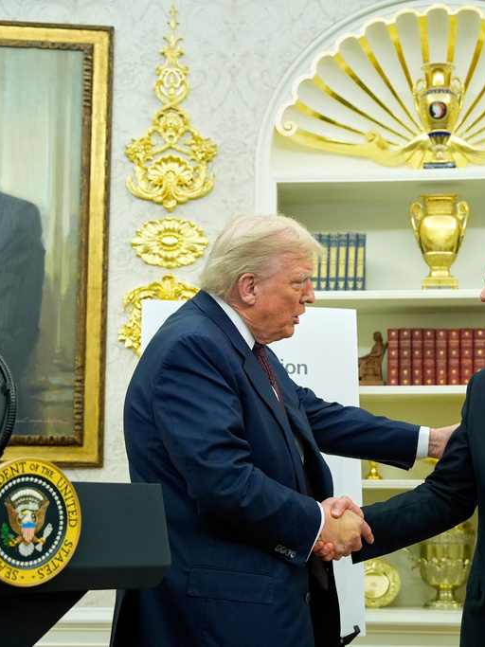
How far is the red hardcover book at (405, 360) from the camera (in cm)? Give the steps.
Endpoints: (405, 328), (405, 385)
Physical size ≈ 19.1 cm
Size in the image = 385 - 328 = 57 px
Focal length ≈ 1340 px
Depth = focal length · physical size / size in the image = 1340 · 19.1 / 57 = 449.0 cm
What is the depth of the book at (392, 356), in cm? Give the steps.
Endpoints: (393, 328), (393, 385)
Physical size ≈ 20.3 cm
Size in the image = 385 - 328 = 57 px
Depth = focal length · physical size / size in the image = 1340 · 20.3 / 57 = 477.2 cm
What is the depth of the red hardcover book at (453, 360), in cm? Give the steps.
Endpoints: (454, 328), (453, 385)
Physical size ≈ 19.1 cm
Size in the image = √((454 - 453)² + (385 - 328)²) = 57 px
Depth = focal length · physical size / size in the image = 1340 · 19.1 / 57 = 449.0 cm
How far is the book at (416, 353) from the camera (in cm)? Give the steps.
Endpoints: (416, 328), (416, 385)
Physical size ≈ 20.4 cm
Size in the image = 385 - 328 = 57 px
Depth = focal length · physical size / size in the image = 1340 · 20.4 / 57 = 479.6 cm
